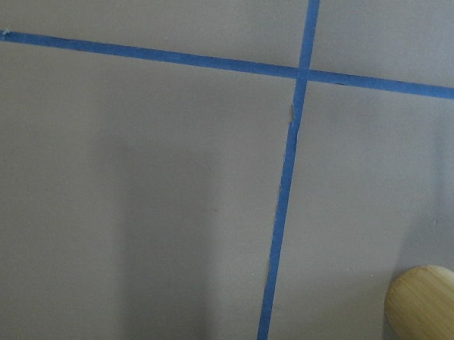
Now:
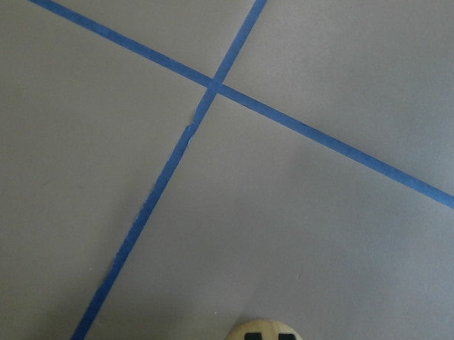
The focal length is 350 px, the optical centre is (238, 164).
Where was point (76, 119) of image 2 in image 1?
[186, 151]
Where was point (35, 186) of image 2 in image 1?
[176, 223]
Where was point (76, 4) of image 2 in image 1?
[139, 39]
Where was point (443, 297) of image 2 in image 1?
out of view
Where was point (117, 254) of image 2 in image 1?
[270, 255]
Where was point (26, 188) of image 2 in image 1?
[169, 226]
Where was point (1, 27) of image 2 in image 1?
[79, 88]
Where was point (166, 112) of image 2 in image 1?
[266, 116]
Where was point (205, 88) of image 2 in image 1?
[295, 80]
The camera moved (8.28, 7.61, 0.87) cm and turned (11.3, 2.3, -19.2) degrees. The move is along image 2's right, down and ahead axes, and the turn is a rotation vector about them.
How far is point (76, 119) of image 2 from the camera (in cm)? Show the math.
Match in image 1: (186, 151)
Lens distortion: small
Without the rotation = (186, 151) rotated by (-11.3, -2.3, 19.2) degrees = (167, 200)
Shift in x = 167 - 76 = 91 px
Pixels from centre = 167 - 238 = -71 px
Depth = (focal length * move right - pixels from centre * move ahead) / shift = (350 * 8.28 - (-71) * 0.87) / 91 = (2898 - (-61.77)) / 91 = 2959.77 / 91 = 32.5 cm
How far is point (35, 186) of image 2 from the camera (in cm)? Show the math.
Match in image 1: (176, 223)
Lens distortion: small
Without the rotation = (176, 223) rotated by (-11.3, -2.3, 19.2) degrees = (129, 269)
Shift in x = 129 - 35 = 94 px
Pixels from centre = 129 - 238 = -109 px
Depth = (focal length * move right - pixels from centre * move ahead) / shift = (350 * 8.28 - (-109) * 0.87) / 94 = (2898 - (-94.83)) / 94 = 2992.83 / 94 = 31.8 cm
